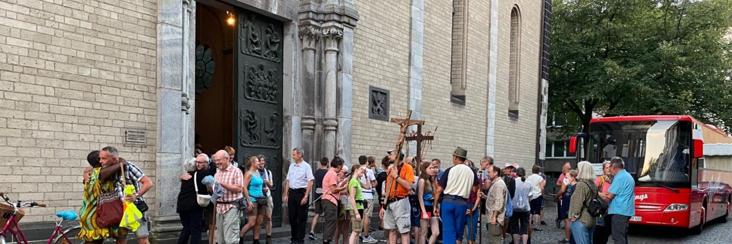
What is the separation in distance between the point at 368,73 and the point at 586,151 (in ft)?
17.0

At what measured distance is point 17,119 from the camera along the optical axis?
7.91 m

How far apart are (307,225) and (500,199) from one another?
4.82 metres

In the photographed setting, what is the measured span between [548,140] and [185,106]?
3373cm

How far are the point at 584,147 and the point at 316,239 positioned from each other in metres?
6.64

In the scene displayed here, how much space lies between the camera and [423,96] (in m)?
17.1

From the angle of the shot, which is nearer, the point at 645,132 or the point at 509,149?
the point at 645,132

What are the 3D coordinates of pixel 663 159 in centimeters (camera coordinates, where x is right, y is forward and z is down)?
(600, 1333, 75)

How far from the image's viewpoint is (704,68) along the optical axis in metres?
25.8

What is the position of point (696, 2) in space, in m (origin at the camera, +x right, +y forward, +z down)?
(13.74, 27.52, -4.97)

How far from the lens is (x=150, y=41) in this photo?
31.3 ft

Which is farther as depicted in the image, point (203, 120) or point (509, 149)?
point (509, 149)

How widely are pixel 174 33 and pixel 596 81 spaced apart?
21.5 meters

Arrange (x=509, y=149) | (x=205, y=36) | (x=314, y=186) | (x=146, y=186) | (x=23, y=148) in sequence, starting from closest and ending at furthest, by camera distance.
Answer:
1. (x=146, y=186)
2. (x=23, y=148)
3. (x=314, y=186)
4. (x=205, y=36)
5. (x=509, y=149)

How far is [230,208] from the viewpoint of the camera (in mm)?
8383

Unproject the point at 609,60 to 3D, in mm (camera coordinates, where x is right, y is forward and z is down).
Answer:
(9752, 26516, -2467)

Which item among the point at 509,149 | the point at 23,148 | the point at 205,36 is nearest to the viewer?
the point at 23,148

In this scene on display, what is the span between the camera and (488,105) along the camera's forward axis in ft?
68.1

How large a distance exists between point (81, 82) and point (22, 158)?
1.25 m

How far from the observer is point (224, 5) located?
12.0m

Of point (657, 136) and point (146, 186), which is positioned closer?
point (146, 186)

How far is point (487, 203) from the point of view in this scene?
9.59m

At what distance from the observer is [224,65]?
16.8 m
